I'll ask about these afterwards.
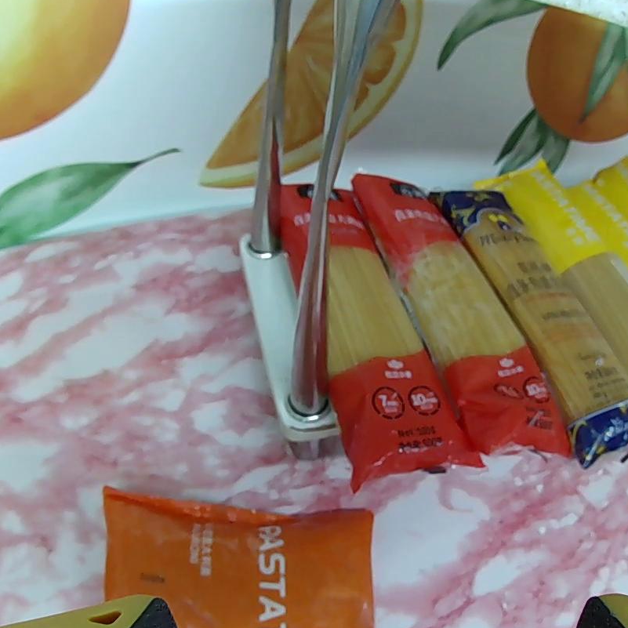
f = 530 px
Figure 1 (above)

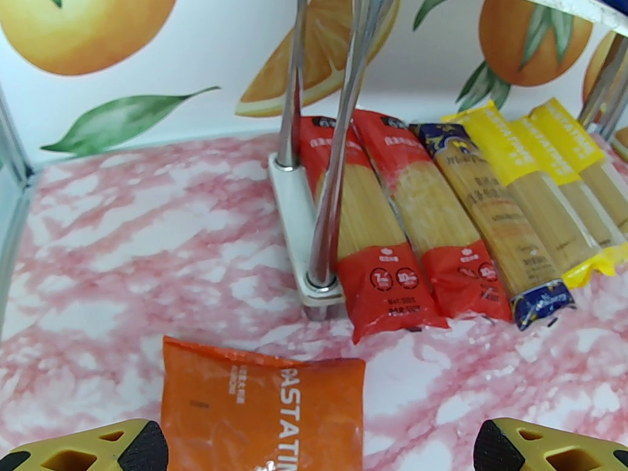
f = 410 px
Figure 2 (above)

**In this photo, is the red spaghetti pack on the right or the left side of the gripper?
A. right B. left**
A. right

